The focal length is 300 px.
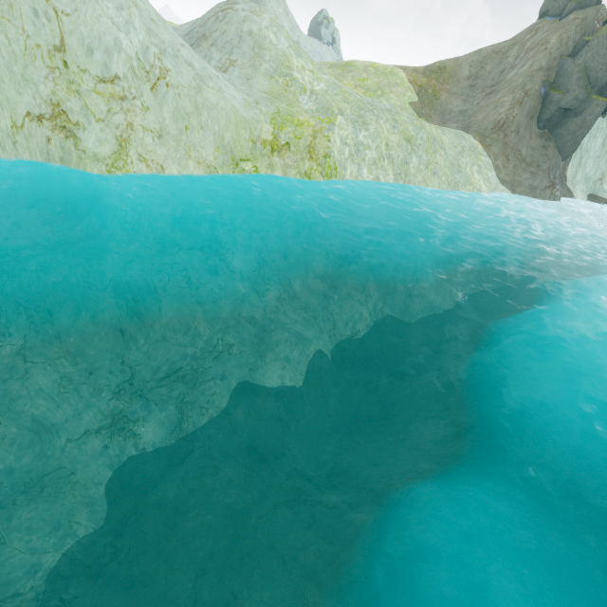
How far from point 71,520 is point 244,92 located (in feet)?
73.8

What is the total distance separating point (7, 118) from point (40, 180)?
99.5 inches

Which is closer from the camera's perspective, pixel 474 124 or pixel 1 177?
pixel 1 177

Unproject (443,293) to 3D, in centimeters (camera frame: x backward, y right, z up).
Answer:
(-2217, 1022, 73)

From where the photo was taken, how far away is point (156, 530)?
1052 cm

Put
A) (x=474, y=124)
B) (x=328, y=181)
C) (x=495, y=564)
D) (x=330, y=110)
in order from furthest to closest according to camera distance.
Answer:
(x=474, y=124) → (x=330, y=110) → (x=328, y=181) → (x=495, y=564)

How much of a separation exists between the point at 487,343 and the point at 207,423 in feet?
47.3

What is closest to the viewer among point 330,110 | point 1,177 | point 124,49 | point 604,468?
point 604,468

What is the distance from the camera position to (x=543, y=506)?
855 cm

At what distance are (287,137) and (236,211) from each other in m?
6.68

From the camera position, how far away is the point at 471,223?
2448 cm

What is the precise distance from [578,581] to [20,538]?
14.6m

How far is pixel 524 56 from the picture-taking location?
31266 millimetres

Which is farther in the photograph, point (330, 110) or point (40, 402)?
point (330, 110)

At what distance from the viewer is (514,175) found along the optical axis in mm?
29109

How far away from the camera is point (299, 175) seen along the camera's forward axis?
63.4 feet

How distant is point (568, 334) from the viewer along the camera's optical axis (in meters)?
13.9

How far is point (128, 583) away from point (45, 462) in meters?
5.18

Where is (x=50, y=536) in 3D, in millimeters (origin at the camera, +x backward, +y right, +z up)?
(-9484, -7899, -7276)

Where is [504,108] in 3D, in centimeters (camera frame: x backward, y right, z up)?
(-2977, 1967, 1912)

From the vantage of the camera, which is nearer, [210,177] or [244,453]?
[244,453]

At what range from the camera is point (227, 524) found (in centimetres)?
1068

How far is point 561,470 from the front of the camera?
31.0ft
